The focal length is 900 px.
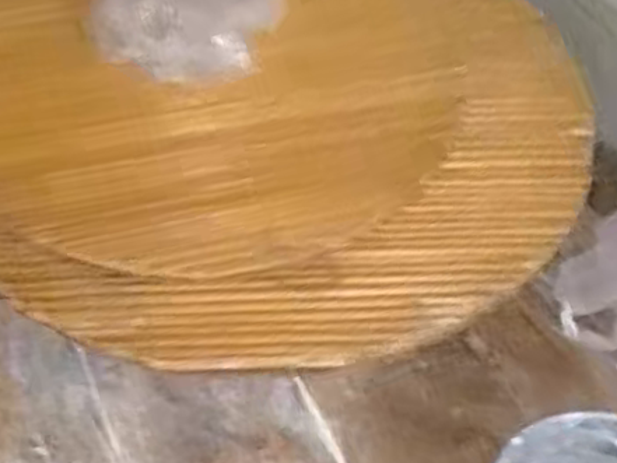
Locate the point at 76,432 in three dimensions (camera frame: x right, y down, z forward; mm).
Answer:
(-159, 138, 609)

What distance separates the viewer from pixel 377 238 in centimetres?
53.3

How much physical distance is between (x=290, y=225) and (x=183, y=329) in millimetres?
88

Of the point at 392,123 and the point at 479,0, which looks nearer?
the point at 392,123

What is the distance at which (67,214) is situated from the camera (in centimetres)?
52.0

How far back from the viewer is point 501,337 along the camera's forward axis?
0.684 meters

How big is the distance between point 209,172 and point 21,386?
0.221 m

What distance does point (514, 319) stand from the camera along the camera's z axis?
0.691 metres

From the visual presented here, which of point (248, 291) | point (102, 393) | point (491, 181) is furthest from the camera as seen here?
point (102, 393)

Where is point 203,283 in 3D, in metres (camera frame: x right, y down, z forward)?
(-0.059, 0.029, 0.503)

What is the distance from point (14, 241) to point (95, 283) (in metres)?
0.058

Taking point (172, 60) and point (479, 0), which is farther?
point (479, 0)

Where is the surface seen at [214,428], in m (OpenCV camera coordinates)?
(-0.065, 0.134, 0.615)

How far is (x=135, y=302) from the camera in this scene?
497 millimetres

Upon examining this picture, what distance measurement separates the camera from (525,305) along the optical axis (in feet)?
2.282

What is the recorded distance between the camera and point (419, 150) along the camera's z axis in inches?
22.40

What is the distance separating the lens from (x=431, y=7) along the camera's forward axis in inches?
26.05

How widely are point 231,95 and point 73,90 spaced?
10.6 cm

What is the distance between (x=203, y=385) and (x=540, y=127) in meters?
0.286

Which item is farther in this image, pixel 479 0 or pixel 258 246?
pixel 479 0

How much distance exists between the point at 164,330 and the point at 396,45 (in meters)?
0.265

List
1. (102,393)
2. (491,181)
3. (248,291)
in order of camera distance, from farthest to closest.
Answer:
(102,393)
(491,181)
(248,291)

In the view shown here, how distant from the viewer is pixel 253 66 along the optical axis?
0.591 metres
